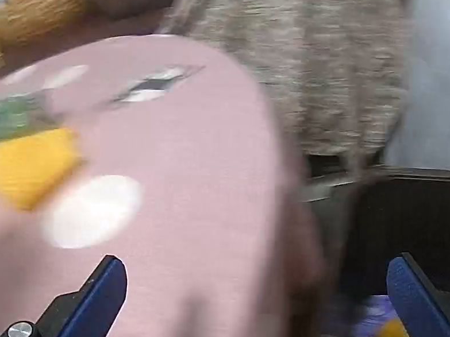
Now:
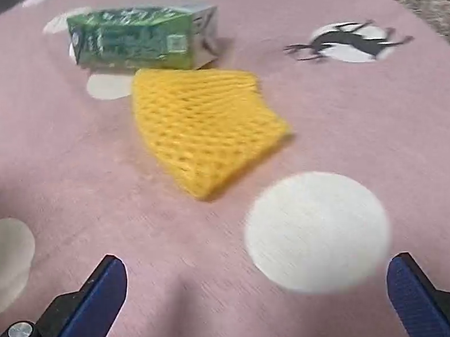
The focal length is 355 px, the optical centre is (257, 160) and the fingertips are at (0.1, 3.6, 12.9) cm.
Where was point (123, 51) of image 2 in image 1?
out of view
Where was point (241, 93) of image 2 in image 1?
[57, 141]
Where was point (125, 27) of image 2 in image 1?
out of view
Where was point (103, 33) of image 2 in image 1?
out of view
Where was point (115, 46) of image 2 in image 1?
out of view
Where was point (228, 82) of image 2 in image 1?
[52, 137]
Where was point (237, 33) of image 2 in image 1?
[75, 105]
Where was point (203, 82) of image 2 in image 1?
[34, 140]
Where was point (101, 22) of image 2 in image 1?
out of view
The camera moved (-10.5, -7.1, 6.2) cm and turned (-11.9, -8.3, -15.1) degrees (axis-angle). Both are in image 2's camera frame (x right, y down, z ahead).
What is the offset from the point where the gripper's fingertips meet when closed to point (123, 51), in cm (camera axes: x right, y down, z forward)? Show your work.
In image 1: out of view, so can't triangulate
Depth by eye ≈ 24.1 cm
Right of the camera ≈ -9.9 cm
Down from the camera ≈ -8.1 cm
Offset = (right, down, depth) - fingertips = (-9.9, -8.1, 24.1) - (0.1, 3.6, 12.9) = (-10.0, -11.7, 11.2) cm
Would the fingertips close on that exact spot? no
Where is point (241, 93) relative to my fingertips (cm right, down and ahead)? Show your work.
In image 1: (57, 141)
Lens distortion: too large to triangulate
Depth by eye ≈ 22.0 cm
Right of the camera = (x - centre x) × depth / focal length = (241 - 257) × 22.0 / 355 = -1.0 cm
Down from the camera = (y - centre y) × depth / focal length = (93 - 160) × 22.0 / 355 = -4.2 cm
Offset = (right, down, depth) - fingertips = (-1.0, -4.2, 22.0) - (0.1, 3.6, 12.9) = (-1.1, -7.8, 9.1) cm
Would the fingertips close on that exact spot? no
